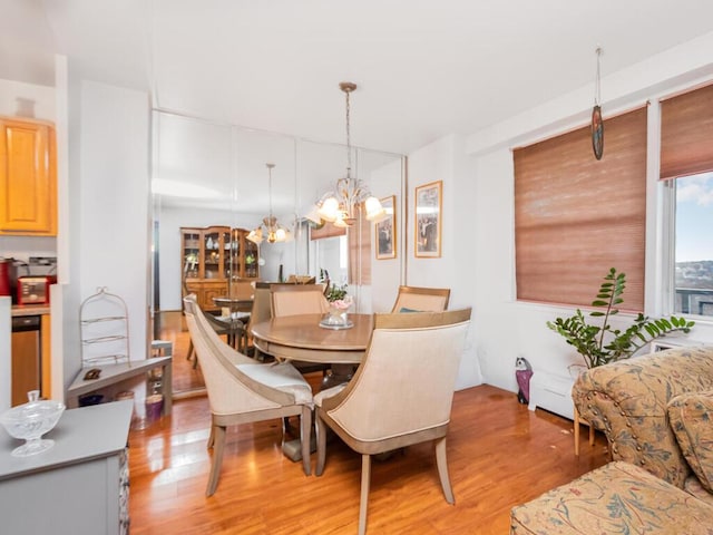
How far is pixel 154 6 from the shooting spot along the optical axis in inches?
70.1

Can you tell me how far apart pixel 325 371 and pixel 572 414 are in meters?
2.06

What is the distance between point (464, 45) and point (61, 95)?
7.59 feet

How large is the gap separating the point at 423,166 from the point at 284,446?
3103 millimetres

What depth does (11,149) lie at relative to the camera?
2.07 m

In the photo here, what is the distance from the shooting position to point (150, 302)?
288 centimetres

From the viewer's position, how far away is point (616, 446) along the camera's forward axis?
1194 mm

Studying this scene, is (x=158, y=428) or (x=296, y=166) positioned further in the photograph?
(x=296, y=166)

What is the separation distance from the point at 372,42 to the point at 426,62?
42 cm

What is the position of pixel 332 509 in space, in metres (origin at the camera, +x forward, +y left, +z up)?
(1.67, 0.12, -1.17)

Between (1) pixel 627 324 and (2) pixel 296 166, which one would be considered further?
(2) pixel 296 166

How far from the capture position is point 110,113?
2.61m

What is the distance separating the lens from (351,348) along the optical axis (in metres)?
1.84

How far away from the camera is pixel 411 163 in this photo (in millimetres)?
4113

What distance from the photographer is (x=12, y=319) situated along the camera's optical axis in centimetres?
201

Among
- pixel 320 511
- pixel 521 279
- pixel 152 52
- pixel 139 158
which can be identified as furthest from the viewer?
pixel 521 279

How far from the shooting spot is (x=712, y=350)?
1.49 m

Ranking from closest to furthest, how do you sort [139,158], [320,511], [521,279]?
[320,511], [139,158], [521,279]

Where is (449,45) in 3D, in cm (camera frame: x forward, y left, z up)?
(210, -57, 135)

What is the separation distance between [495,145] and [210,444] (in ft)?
11.1

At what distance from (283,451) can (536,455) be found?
1.60 meters

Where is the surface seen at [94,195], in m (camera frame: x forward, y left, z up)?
(2.56, 1.95, 0.53)

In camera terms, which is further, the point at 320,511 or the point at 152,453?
the point at 152,453
